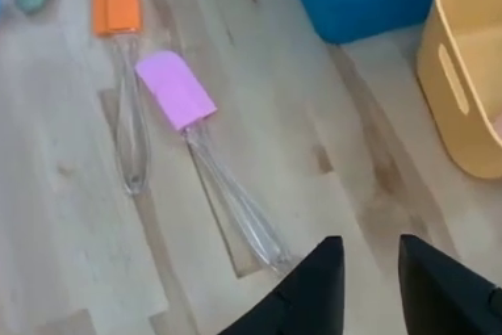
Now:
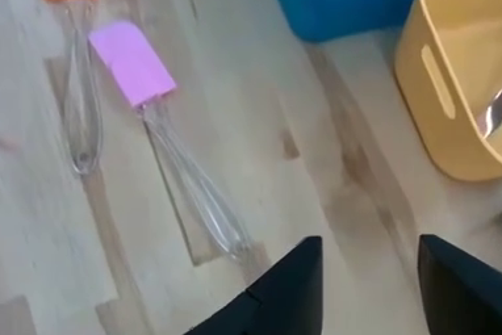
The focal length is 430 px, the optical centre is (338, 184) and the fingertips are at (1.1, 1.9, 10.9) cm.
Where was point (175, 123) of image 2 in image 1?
[216, 143]
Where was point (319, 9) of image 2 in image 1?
[344, 12]
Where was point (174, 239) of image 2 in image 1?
[218, 253]
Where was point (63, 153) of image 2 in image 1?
[117, 175]
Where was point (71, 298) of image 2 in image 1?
[128, 309]
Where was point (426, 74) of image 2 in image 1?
[446, 78]
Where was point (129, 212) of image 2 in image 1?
[177, 228]
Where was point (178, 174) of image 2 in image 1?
[220, 191]
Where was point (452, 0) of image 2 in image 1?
[471, 4]
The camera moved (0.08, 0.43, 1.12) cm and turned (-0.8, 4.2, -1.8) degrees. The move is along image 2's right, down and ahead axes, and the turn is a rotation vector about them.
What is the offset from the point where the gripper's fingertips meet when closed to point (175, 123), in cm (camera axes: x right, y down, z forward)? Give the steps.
Match in image 1: (216, 143)
Lens distortion: small
Without the rotation = (216, 143) rotated by (0.8, -4.2, 1.8) degrees = (182, 131)
Disparity in y = 131 − 123 = 8 px, too small to triangulate
Depth ≈ 27.4 cm
Right of the camera = (x − centre x) × depth ÷ focal length = (175 − 338) × 27.4 ÷ 430 = -10.4 cm
Down from the camera = (y − centre y) × depth ÷ focal length = (123 − 184) × 27.4 ÷ 430 = -3.9 cm
Offset = (right, down, depth) − fingertips = (-10.4, -3.9, 27.4) − (1.1, 1.9, 10.9) = (-11.5, -5.8, 16.5) cm
Between the fingers? no
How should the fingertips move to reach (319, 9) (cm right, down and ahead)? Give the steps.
Match in image 1: (344, 12)
Lens distortion: small
Without the rotation = (344, 12) rotated by (0.8, -4.2, 1.8) degrees = (318, 5)
Disparity in y = 5 − 9 = -4 px, too small to triangulate
Depth ≈ 26.5 cm
Right of the camera = (x − centre x) × depth ÷ focal length = (319 − 338) × 26.5 ÷ 430 = -1.2 cm
Down from the camera = (y − centre y) × depth ÷ focal length = (9 − 184) × 26.5 ÷ 430 = -10.8 cm
Offset = (right, down, depth) − fingertips = (-1.2, -10.8, 26.5) − (1.1, 1.9, 10.9) = (-2.3, -12.7, 15.6) cm
Between the fingers? no
